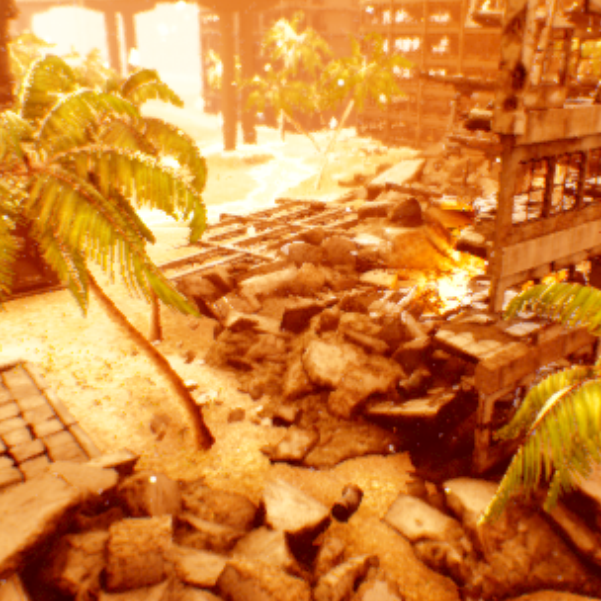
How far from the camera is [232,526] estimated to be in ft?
52.0

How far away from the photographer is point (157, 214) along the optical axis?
53.6 metres

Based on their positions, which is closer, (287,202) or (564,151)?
(564,151)

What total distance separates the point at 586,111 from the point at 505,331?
6.03 meters

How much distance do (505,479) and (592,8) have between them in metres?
10.5

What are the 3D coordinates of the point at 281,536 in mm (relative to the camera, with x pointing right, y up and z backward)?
(-371, -5148, -14545)

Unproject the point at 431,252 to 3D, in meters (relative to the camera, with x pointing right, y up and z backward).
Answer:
(6.69, 2.58, -31.51)

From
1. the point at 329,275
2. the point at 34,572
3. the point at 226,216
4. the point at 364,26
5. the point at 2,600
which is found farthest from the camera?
the point at 364,26

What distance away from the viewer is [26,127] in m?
13.4

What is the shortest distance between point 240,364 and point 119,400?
4.16m

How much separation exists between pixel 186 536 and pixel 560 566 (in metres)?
8.56

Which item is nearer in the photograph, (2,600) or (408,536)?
(2,600)

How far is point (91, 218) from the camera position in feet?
46.9

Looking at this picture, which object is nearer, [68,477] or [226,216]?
[68,477]

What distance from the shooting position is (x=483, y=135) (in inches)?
1259

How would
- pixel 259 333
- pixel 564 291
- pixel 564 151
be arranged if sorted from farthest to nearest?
pixel 259 333, pixel 564 151, pixel 564 291

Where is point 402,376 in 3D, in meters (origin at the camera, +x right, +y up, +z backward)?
(3.37, -2.37, -20.74)

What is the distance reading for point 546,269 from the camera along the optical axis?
50.5 ft

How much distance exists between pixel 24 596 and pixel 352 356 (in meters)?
11.9

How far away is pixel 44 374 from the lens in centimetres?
2316

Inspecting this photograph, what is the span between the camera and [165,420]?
20301 mm

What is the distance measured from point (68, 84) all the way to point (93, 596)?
17.7 meters

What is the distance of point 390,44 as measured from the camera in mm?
65946
